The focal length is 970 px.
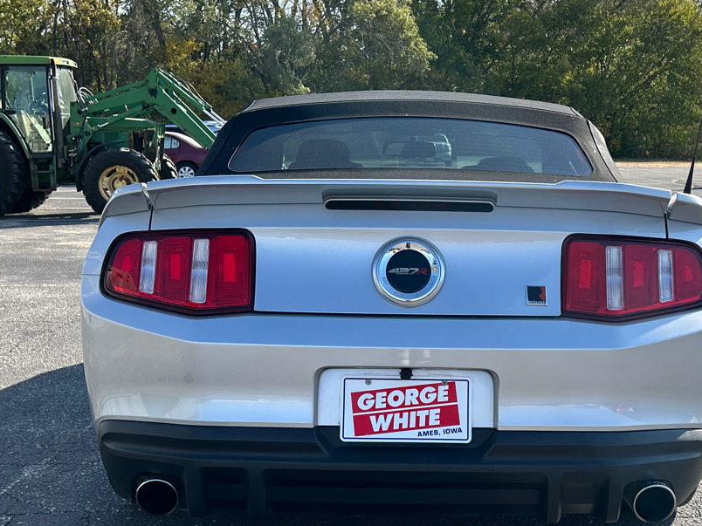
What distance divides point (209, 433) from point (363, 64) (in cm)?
3853

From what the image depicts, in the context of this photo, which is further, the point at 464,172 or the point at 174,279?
the point at 464,172

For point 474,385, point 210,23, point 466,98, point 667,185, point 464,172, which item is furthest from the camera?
point 210,23

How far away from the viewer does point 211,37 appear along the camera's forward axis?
40.1 meters

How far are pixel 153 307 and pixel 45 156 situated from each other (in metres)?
12.6

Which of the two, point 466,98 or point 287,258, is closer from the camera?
point 287,258

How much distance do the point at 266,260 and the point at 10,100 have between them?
13.0 meters

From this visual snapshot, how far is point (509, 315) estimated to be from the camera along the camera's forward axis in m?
2.56

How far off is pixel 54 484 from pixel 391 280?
1926 millimetres

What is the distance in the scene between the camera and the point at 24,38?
38263 millimetres

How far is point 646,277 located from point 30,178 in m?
12.9

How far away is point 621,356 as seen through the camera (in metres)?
2.52

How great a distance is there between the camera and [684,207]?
267cm

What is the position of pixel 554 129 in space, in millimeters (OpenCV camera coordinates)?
(813, -534, 3852)

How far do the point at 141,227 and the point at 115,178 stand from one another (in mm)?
11878

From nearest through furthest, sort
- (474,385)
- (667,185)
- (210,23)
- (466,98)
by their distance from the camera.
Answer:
(474,385) < (466,98) < (667,185) < (210,23)

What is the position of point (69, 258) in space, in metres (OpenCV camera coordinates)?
(-2.86, -0.04, 10.14)

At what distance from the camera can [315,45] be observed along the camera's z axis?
39.8 m

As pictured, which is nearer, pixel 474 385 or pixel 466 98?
pixel 474 385

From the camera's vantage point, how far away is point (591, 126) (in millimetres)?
3983

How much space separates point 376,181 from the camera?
2680 mm

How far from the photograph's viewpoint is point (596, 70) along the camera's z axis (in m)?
43.8

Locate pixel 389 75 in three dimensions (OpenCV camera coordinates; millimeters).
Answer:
(1653, -7845, 40771)
